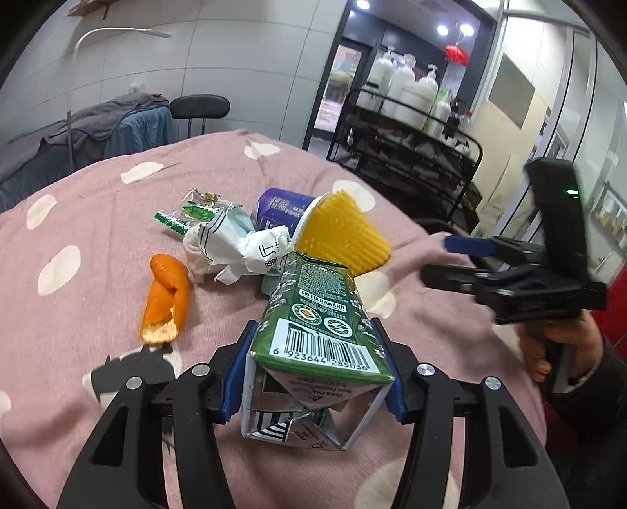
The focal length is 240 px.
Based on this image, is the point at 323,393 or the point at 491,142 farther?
the point at 491,142

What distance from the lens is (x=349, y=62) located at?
9.312ft

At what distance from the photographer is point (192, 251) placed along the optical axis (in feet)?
0.512

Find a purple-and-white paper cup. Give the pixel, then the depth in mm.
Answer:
[282,212], 214 mm

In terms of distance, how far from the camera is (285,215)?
0.212 m

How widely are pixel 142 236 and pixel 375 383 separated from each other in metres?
0.231

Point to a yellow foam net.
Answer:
(345, 235)

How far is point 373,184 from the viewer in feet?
2.606

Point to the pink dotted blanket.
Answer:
(98, 298)

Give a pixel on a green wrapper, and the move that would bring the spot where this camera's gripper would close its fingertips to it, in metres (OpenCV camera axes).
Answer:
(188, 215), offset (-0.125, -0.081, 0.081)

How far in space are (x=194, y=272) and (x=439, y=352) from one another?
197mm

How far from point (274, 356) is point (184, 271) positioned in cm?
12.1

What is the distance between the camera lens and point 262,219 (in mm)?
219

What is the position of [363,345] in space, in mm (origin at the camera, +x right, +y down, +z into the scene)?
(18, 30, 83)

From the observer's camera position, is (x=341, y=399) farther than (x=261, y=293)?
No

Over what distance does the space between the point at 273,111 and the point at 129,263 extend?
1.218m

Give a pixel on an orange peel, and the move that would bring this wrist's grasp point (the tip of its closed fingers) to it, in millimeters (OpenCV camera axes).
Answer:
(166, 298), offset (-95, -12, 2)

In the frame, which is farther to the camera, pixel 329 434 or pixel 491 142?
pixel 491 142

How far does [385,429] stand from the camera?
0.112 m

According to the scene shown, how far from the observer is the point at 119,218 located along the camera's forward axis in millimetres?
197

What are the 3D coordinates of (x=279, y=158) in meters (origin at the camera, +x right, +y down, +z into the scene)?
(-0.054, -0.159, 0.341)

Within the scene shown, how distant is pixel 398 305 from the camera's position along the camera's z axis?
0.204 meters

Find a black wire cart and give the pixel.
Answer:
(411,149)
